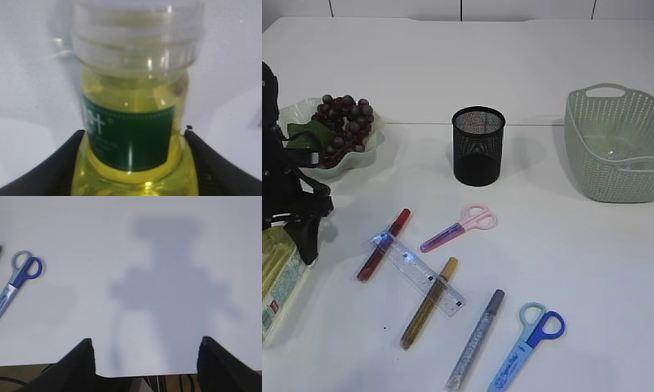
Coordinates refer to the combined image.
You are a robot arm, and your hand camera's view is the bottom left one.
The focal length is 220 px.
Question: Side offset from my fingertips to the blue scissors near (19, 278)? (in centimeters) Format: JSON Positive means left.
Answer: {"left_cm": 18.6}

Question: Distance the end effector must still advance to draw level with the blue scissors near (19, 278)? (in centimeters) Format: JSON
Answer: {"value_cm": 22.8}

